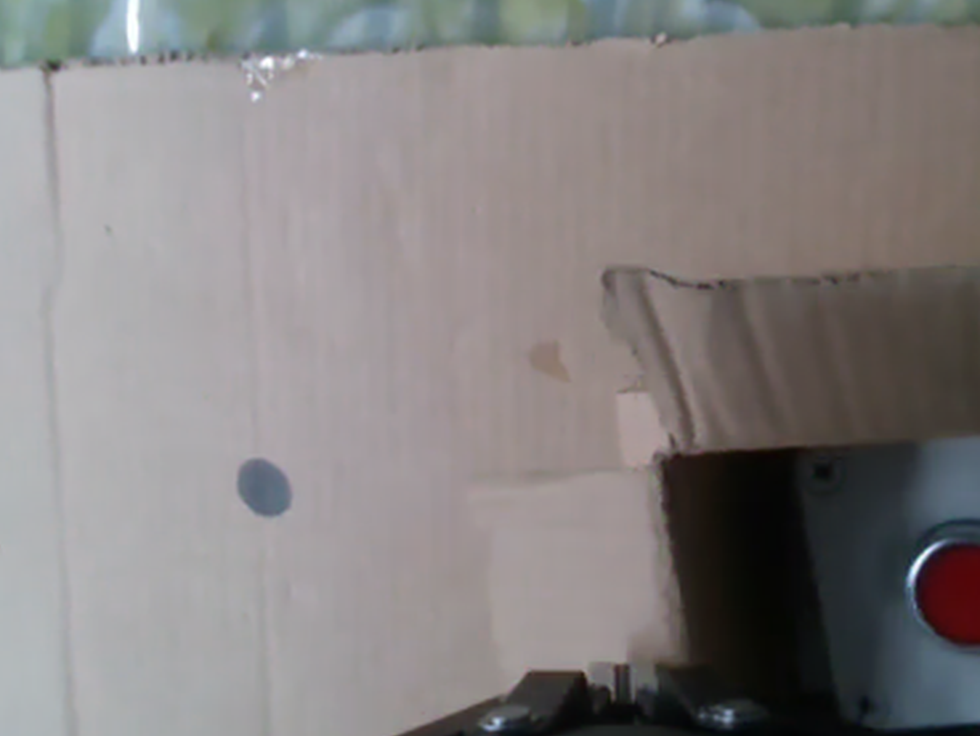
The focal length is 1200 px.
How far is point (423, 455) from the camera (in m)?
0.407
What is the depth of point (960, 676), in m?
0.278
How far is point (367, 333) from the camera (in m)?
0.406
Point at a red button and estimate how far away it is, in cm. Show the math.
Location: (970, 593)
Edges: (969, 546), (969, 644)
Span in pixels = 644 - 546 = 98 px
Physical span ≈ 2.2 cm
Depth = focal length * physical span / span in pixels = 1200 * 2.2 / 98 = 26.9 cm
